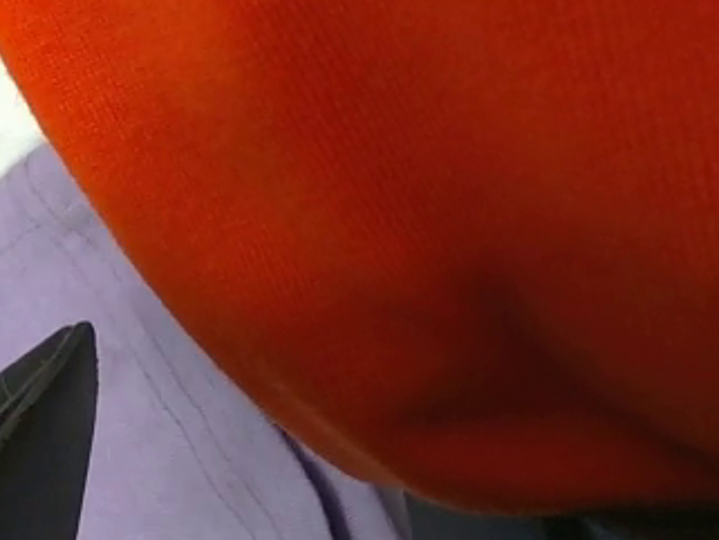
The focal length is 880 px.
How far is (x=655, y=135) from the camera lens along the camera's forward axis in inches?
2.66

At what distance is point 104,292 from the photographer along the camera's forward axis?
6.73 inches

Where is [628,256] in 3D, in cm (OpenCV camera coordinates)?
(2.1, -0.1, 7.1)

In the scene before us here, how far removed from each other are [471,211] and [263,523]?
0.121 meters

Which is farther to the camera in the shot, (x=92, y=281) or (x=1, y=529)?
(x=92, y=281)

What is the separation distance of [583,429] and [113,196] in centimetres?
4.6

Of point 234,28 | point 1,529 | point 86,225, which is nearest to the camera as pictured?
point 234,28

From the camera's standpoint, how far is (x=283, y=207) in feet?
0.235

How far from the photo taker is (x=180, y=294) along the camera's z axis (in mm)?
78

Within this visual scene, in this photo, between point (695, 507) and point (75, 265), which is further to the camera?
point (75, 265)

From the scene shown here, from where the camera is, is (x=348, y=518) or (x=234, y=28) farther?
(x=348, y=518)

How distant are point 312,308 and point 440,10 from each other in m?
0.026

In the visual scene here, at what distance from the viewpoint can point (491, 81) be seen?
6.7 cm

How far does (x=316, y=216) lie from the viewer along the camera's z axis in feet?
0.235

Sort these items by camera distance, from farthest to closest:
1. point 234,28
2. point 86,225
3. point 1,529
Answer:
point 86,225
point 1,529
point 234,28

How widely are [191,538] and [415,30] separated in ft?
0.471

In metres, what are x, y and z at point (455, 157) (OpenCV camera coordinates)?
(0.007, -0.009, 0.069)

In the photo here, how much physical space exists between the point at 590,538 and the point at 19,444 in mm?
61

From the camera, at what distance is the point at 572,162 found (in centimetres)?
6.9

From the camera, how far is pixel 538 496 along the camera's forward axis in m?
0.079

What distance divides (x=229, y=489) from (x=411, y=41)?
12.9 cm

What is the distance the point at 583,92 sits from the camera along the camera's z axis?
2.63 inches

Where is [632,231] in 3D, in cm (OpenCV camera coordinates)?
(2.1, -0.3, 7.0)
